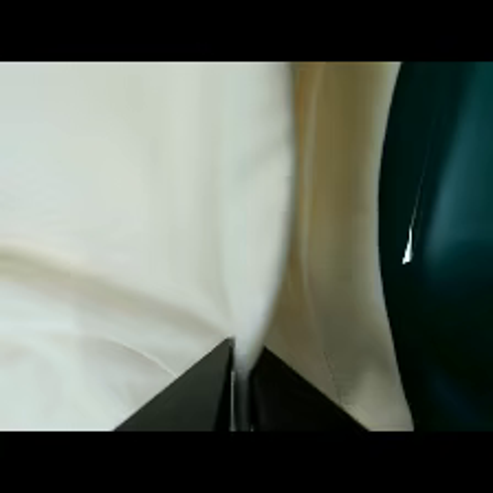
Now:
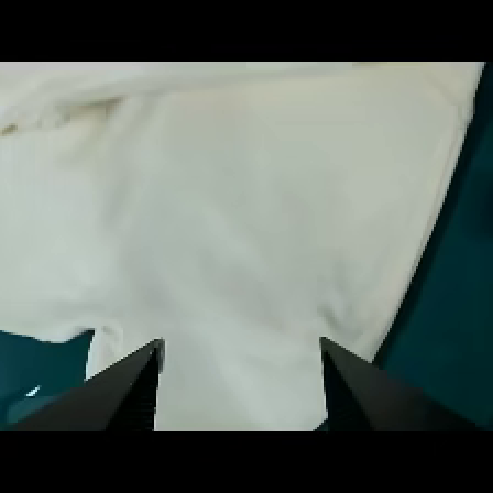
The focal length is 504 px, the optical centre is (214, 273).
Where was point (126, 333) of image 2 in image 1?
out of view
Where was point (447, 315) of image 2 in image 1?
out of view
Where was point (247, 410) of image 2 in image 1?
out of view
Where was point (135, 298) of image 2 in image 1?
out of view
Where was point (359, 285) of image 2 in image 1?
out of view
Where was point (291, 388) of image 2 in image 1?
out of view
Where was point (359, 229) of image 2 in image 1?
out of view
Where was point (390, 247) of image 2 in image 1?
out of view
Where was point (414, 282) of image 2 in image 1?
out of view
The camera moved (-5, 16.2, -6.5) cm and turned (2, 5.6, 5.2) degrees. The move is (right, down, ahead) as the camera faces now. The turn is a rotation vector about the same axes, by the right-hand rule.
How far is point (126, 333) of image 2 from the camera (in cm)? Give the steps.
Same point in image 1: out of view, so can't triangulate
Depth by eye ≈ 40.4 cm
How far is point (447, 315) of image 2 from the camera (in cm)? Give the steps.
Same point in image 1: out of view, so can't triangulate
Depth by eye ≈ 27.3 cm
